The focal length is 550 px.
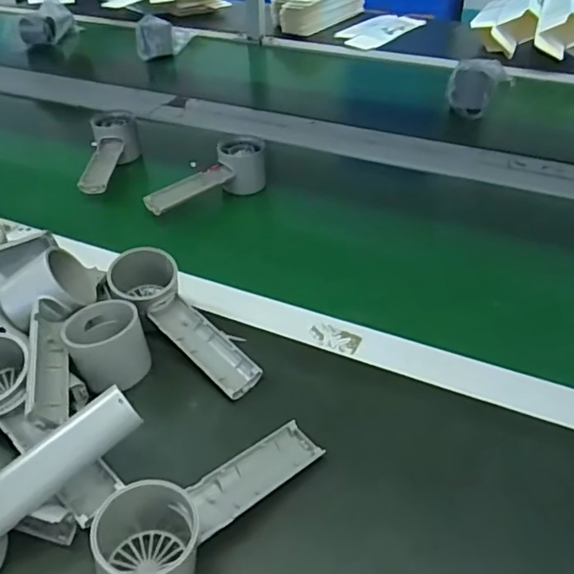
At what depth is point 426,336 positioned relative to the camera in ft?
3.69

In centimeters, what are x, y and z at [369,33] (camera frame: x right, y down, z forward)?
(17.7, -54.3, 115.8)

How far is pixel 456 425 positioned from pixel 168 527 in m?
0.22

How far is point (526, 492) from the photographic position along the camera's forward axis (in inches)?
15.55

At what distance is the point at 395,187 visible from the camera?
3.449 ft

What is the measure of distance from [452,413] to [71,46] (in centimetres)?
120.6

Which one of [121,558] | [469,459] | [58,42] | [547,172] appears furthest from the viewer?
[58,42]

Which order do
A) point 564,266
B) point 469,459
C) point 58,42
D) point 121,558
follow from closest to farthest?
point 121,558 → point 469,459 → point 564,266 → point 58,42

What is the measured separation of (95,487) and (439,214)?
805 mm

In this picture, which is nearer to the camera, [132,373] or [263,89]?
[132,373]

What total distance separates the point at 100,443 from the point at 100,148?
47.4cm

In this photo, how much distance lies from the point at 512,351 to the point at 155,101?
0.77m

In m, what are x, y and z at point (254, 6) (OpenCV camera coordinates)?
(-0.066, -0.561, 1.083)

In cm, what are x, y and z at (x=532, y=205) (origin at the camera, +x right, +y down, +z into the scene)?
(37.2, -12.4, 82.8)

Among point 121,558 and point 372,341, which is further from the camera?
point 372,341

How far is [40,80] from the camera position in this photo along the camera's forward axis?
85.6 centimetres

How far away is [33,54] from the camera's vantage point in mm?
1157

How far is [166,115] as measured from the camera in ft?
2.76

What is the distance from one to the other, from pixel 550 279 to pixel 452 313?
220mm

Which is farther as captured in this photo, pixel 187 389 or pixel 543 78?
pixel 543 78

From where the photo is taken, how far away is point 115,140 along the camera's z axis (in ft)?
2.38

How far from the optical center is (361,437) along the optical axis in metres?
0.42

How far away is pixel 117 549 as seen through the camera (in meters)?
0.35
